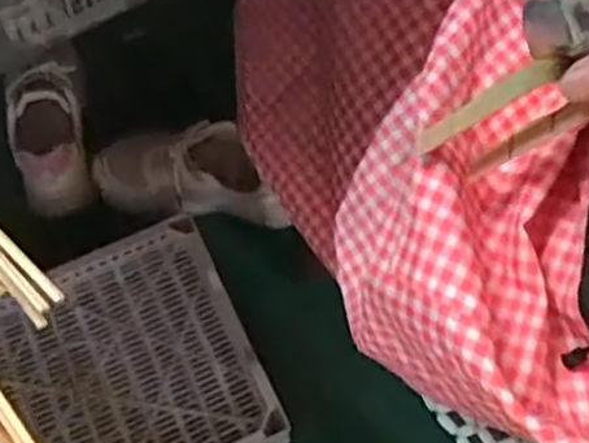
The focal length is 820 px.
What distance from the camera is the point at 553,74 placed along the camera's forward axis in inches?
12.19

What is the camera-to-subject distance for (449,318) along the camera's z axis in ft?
1.114

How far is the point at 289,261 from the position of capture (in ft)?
3.141

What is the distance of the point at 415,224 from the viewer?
0.358 metres

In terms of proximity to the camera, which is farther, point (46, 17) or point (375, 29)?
point (375, 29)

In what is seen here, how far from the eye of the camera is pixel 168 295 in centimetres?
87.7

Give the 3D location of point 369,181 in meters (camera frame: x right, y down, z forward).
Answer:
(0.040, -0.022, 0.453)

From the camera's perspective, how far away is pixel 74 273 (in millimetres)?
852

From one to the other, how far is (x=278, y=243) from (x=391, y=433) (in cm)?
24.2

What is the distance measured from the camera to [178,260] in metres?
0.881

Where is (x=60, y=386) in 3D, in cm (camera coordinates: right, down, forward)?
(-23.8, 16.6, 83.0)

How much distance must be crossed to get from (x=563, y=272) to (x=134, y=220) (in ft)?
2.216

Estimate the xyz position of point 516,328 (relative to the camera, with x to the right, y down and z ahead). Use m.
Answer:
(0.096, 0.046, 0.367)

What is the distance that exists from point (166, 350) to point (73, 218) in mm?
205

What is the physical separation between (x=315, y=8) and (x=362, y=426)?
54.5 cm

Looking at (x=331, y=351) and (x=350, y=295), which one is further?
(x=331, y=351)

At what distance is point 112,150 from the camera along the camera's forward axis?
908 millimetres

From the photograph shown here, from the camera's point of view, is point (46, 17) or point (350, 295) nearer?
point (46, 17)

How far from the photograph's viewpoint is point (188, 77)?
88.4 cm

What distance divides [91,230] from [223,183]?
189mm

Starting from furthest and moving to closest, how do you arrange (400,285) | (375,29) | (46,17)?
(375,29) > (400,285) > (46,17)

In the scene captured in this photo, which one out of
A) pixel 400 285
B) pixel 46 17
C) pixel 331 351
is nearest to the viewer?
pixel 46 17

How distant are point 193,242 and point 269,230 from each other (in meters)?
0.111
